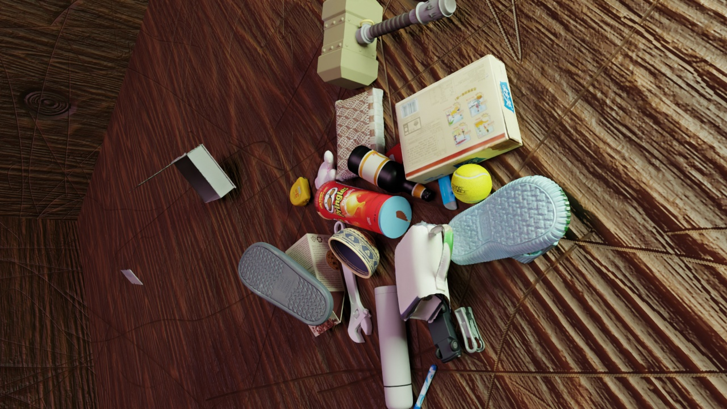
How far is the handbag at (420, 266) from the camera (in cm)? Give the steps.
Opposite edges: (426, 222), (420, 319)
Real size across the view ≈ 16.3 cm
Size in pixels = sqrt((426 - 420)^2 + (319 - 222)^2) = 97 px
Focal length ≈ 520 px
Depth = focal length * real size / size in pixels = 520 * 16.3 / 97 = 87.4 cm
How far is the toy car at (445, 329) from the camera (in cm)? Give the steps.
Opposite edges: (441, 304), (457, 357)
Real size across the view ≈ 9.7 cm
Size in pixels = sqrt((457 - 441)^2 + (357 - 304)^2) = 55 px
Depth = focal length * real size / size in pixels = 520 * 9.7 / 55 = 91.7 cm
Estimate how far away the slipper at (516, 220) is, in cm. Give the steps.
Opposite edges: (451, 261), (563, 191)
Real size across the view ≈ 20.4 cm
Size in pixels = sqrt((563 - 451)^2 + (261 - 191)^2) = 132 px
Depth = focal length * real size / size in pixels = 520 * 20.4 / 132 = 80.4 cm
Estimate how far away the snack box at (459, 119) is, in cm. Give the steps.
Opposite edges: (400, 141), (512, 97)
Real size across the view ≈ 20.8 cm
Size in pixels = sqrt((512 - 400)^2 + (141 - 97)^2) = 120 px
Depth = focal length * real size / size in pixels = 520 * 20.8 / 120 = 90.1 cm
